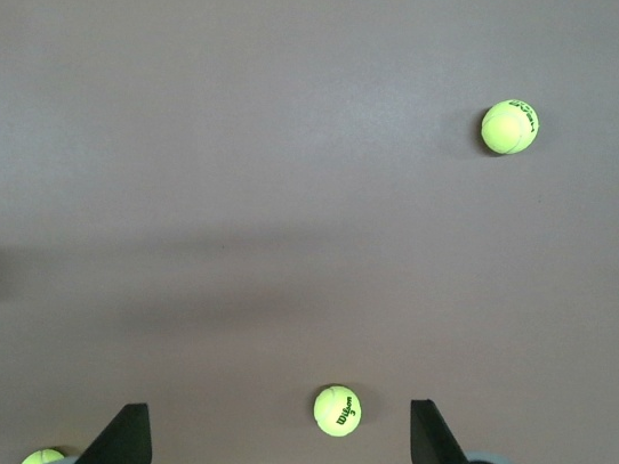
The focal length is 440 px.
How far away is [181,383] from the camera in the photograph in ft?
2.19

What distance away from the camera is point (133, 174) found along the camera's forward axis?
0.62m

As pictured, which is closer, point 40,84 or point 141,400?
point 40,84

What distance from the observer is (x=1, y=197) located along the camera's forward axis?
0.63 metres

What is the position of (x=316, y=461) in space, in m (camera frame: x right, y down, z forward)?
(0.012, 0.362, 0.681)

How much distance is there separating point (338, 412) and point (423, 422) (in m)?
0.51

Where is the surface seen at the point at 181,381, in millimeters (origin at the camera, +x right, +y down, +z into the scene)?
(-196, 229, 666)

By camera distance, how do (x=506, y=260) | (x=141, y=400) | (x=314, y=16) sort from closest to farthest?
(x=314, y=16) < (x=506, y=260) < (x=141, y=400)

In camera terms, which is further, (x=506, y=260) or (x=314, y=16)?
(x=506, y=260)

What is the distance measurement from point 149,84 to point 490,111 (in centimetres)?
45.2

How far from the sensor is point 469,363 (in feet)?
2.13

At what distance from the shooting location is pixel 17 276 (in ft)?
2.12

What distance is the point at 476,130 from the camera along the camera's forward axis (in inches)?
23.61

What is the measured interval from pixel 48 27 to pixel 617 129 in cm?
77.4

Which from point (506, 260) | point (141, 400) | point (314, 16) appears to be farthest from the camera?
point (141, 400)

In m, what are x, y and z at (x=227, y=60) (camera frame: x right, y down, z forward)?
(-0.109, -0.227, 0.594)

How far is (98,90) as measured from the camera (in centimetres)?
60.4

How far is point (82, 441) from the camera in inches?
26.99

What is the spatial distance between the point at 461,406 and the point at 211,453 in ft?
1.30

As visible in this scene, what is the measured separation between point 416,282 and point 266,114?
315 millimetres

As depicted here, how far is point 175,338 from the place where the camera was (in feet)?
2.15

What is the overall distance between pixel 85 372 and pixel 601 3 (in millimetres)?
886
